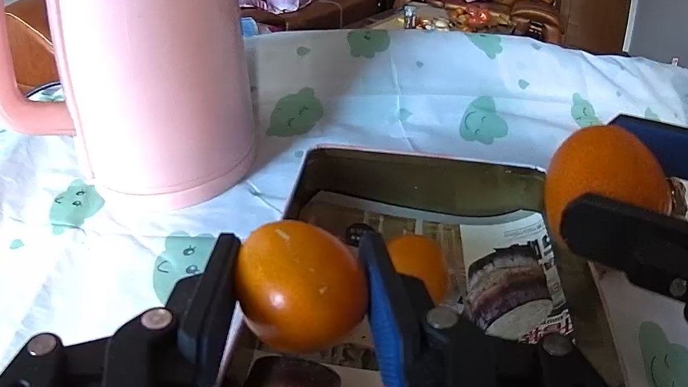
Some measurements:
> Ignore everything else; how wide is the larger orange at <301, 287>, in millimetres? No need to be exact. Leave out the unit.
33
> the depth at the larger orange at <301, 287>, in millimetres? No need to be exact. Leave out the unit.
90
